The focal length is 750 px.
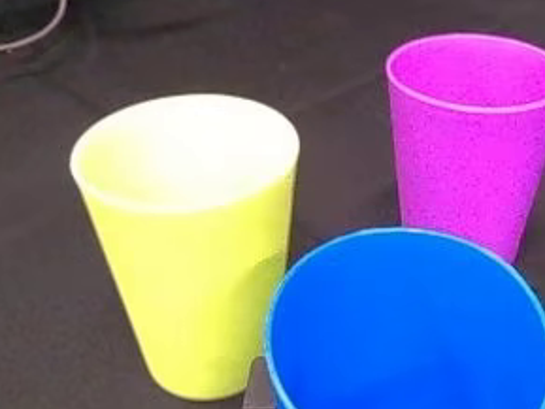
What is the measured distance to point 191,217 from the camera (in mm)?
191

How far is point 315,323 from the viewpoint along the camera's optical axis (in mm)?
177

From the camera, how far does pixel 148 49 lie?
47.6cm

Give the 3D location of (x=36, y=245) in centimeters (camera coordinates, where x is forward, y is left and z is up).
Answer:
(31.7, 9.6, -1.7)

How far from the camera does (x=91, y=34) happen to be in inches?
19.65

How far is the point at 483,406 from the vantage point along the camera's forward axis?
0.584 feet

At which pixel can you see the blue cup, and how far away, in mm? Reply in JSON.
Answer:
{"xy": [412, 353], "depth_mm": 184}

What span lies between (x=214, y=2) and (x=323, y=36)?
104 mm

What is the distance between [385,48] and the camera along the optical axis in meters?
0.468

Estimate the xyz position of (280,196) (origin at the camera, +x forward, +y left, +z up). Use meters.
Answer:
(0.206, -0.002, 0.002)

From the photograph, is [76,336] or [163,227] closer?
[163,227]

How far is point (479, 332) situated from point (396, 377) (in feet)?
0.087

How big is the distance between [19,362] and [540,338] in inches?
7.08

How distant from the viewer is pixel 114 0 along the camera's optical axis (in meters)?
0.553

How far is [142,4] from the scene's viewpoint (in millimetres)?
544

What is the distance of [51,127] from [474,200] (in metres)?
0.239

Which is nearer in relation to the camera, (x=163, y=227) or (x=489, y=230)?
(x=163, y=227)

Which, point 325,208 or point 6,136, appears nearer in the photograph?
point 325,208
